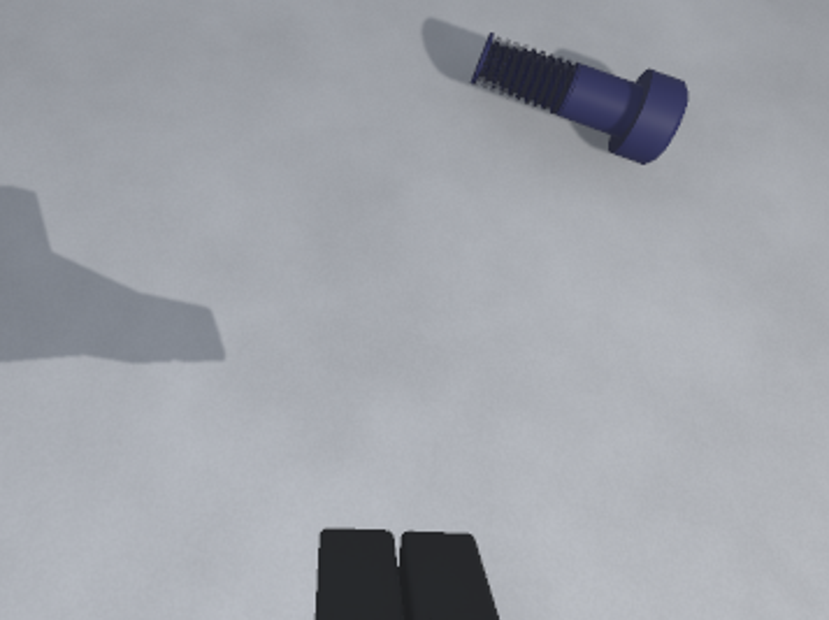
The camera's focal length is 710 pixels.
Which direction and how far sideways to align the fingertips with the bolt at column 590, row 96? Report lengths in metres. Right 0.060 m
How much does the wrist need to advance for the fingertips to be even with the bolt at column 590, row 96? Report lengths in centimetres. 10.8 cm
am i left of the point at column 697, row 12 Yes
